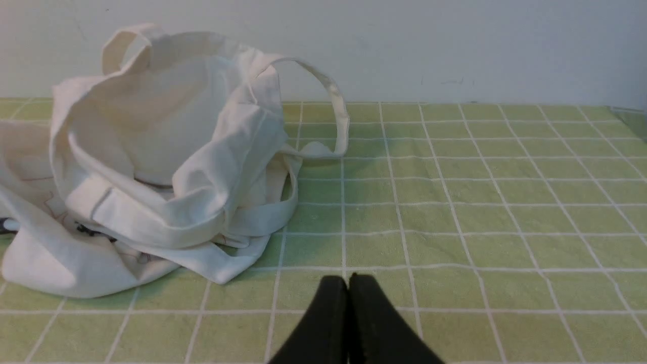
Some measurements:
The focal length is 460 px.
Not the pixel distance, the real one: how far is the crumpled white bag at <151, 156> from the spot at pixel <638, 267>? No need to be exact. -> About 39 cm apart.
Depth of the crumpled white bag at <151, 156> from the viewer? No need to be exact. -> Somewhere near 37 cm.
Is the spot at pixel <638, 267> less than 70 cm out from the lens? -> yes
